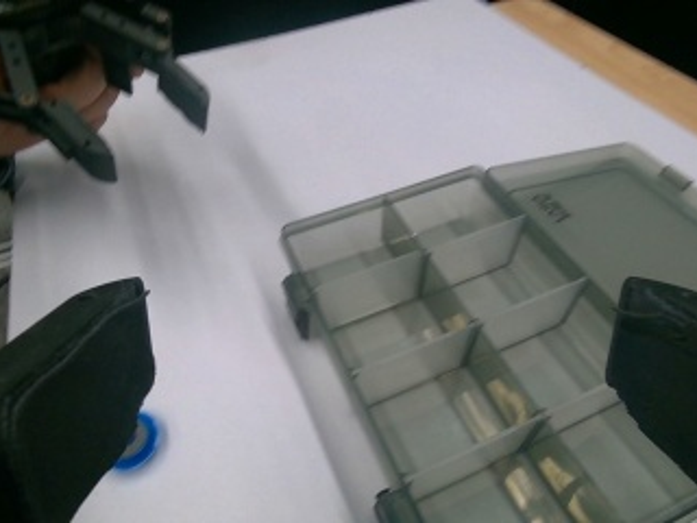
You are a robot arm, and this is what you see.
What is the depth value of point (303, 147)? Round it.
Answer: about 38cm
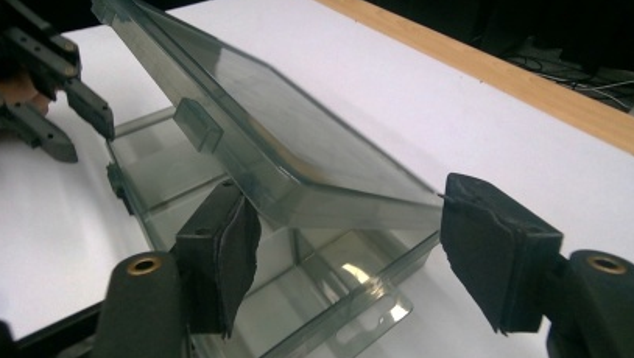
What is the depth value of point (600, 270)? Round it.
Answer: about 6cm
